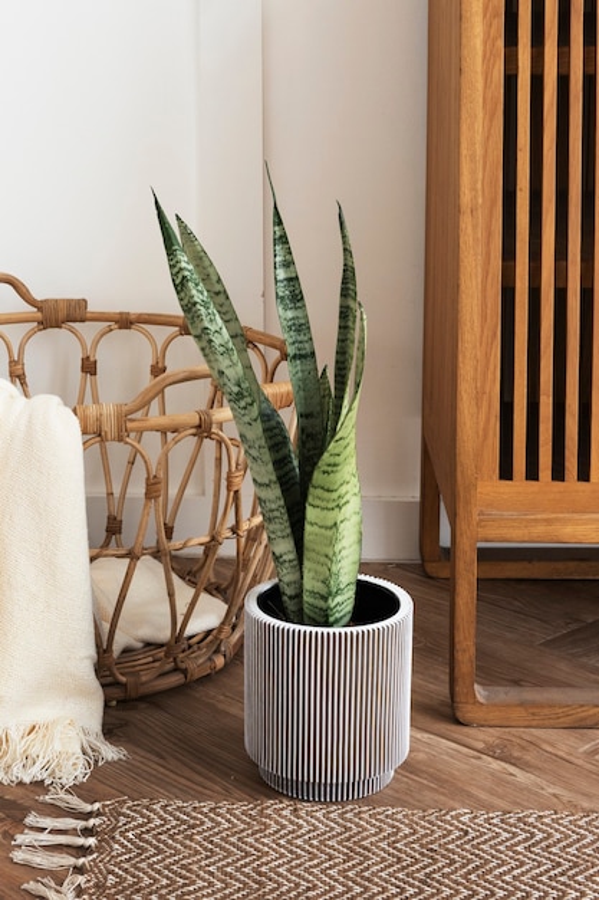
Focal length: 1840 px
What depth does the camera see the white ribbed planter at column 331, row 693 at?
~173 cm.
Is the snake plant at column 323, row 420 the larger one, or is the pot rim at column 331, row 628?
The snake plant.
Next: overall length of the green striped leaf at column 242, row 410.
~41 cm.
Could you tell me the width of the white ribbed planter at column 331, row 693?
~16 cm.
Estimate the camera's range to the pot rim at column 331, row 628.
~172 cm.
